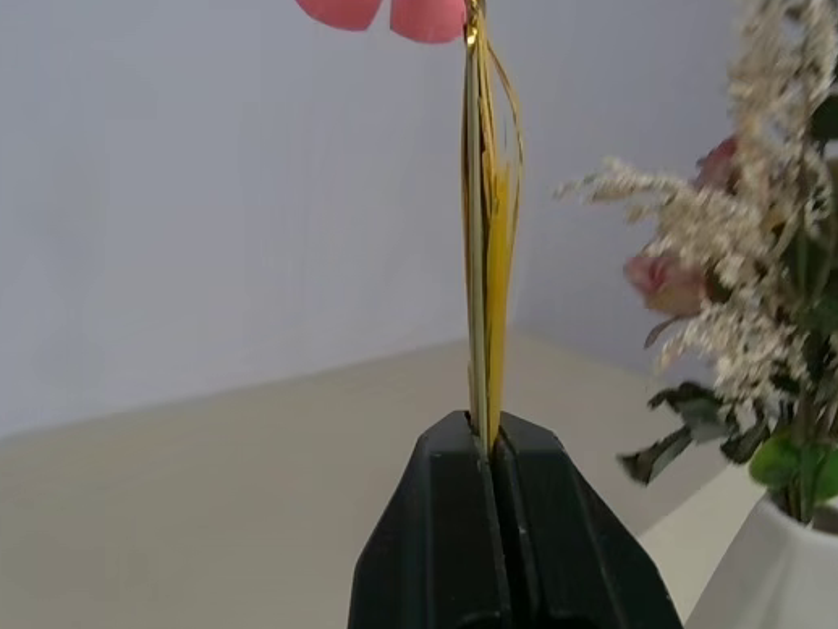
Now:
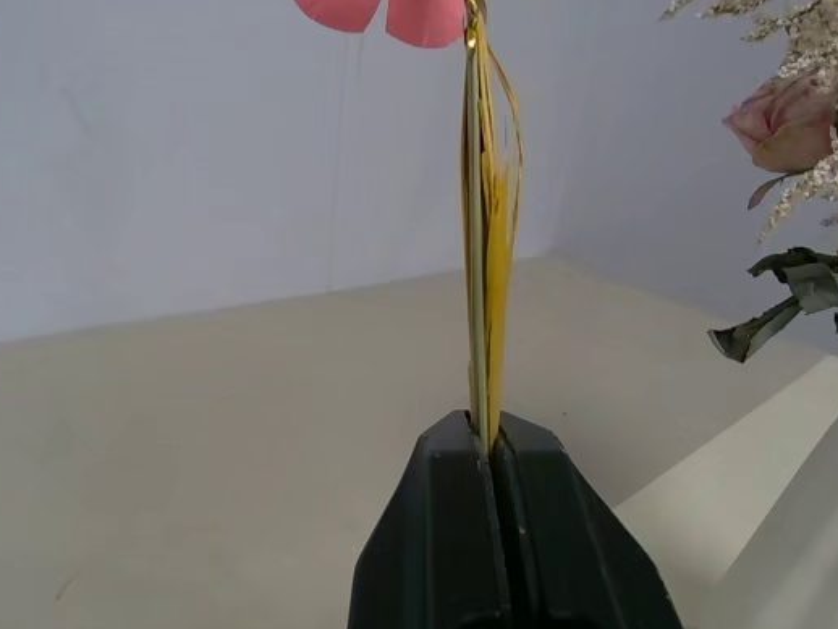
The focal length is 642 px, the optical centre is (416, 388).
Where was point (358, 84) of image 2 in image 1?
[326, 185]
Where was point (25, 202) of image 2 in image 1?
[8, 313]
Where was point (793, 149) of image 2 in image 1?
[675, 301]
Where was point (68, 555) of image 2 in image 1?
out of view
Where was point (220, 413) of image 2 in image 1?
[193, 509]
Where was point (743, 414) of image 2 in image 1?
[698, 489]
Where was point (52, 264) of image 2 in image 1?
[34, 368]
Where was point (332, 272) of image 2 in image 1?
[305, 358]
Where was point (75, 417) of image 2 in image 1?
[52, 520]
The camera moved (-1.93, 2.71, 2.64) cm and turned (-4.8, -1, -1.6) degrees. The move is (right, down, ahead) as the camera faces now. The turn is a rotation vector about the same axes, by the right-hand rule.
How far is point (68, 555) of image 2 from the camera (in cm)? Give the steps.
In image 1: out of view, so can't triangulate
Estimated depth ≈ 29.5 cm
